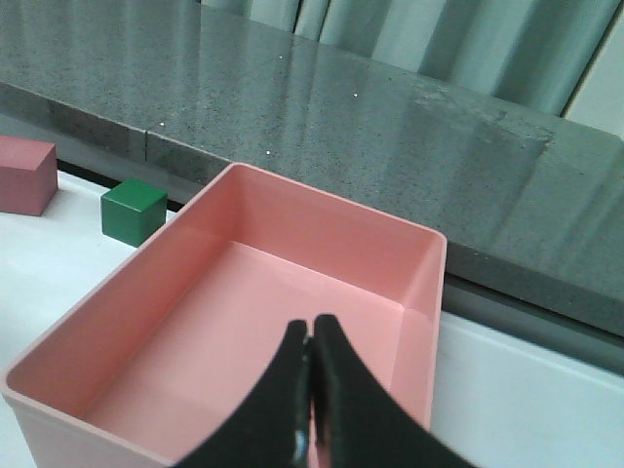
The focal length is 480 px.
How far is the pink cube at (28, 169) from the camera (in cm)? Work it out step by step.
Actual span ≈ 8.3 cm
Endpoints: (28, 139), (28, 214)
Span in the image = 214 − 139 = 75 px
Distance = focal length × actual span ÷ span in the image = 480 × 8.3 ÷ 75 = 53.1 cm
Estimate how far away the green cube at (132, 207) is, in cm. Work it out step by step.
Actual span ≈ 6.7 cm
Endpoints: (120, 239), (143, 182)
Span in the image = √((143 − 120)² + (239 − 182)²) = 61 px
Distance = focal length × actual span ÷ span in the image = 480 × 6.7 ÷ 61 = 52.7 cm
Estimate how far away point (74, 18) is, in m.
0.807
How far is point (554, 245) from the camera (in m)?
0.549
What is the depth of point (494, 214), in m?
0.578
